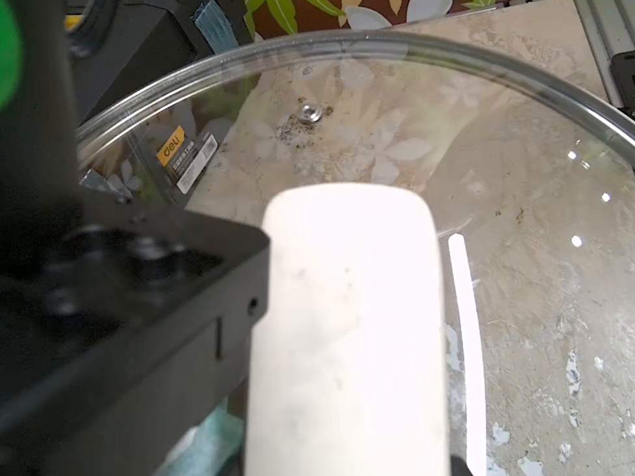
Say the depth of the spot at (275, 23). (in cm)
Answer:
It's about 74.1 centimetres away.
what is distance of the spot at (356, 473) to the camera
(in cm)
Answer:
I'd estimate 7.7 centimetres.
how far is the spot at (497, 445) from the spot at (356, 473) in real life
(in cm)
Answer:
About 31.4 centimetres.
